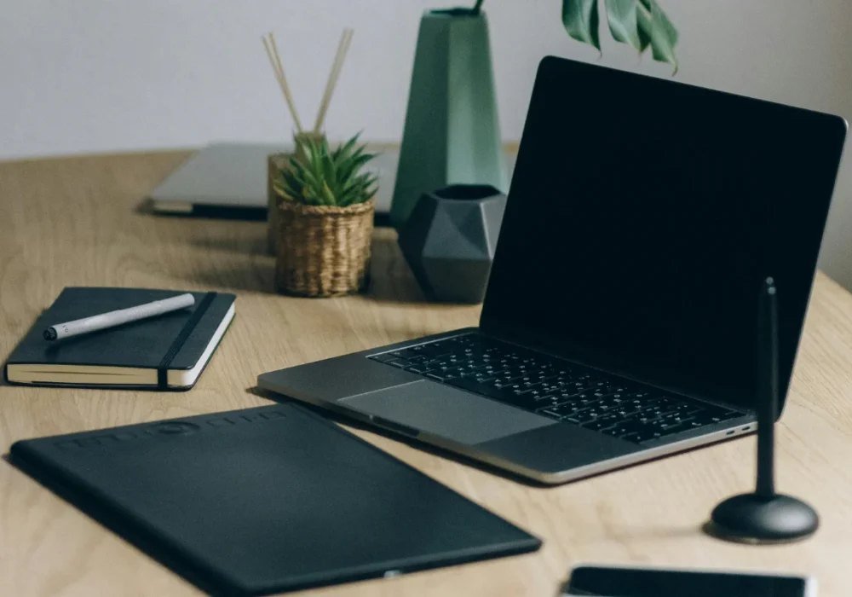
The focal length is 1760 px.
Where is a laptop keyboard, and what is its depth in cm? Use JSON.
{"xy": [555, 388], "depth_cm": 119.9}
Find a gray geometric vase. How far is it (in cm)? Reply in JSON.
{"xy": [453, 240], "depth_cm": 140.4}
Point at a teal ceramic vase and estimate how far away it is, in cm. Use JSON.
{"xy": [450, 113], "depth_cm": 153.2}
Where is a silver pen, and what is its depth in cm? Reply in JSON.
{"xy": [118, 316], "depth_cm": 129.4}
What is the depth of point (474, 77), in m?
1.53
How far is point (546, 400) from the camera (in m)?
1.18
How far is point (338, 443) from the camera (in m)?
1.11
